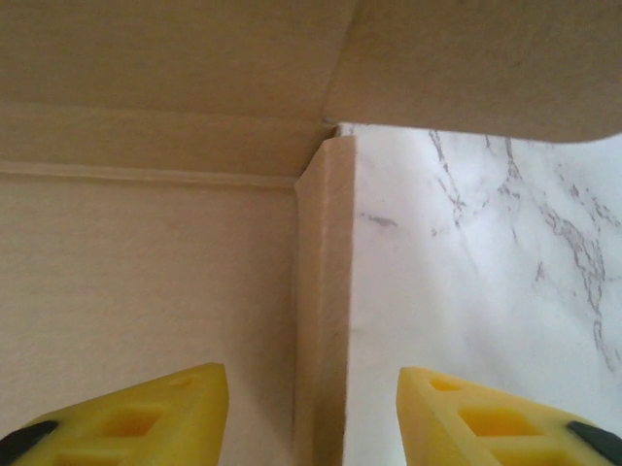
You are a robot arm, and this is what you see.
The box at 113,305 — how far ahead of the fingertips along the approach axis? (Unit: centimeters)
Around 3.8 cm
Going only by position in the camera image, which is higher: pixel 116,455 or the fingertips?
The fingertips
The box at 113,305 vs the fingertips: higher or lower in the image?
Higher
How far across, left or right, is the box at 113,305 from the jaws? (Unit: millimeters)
Left by 69 mm
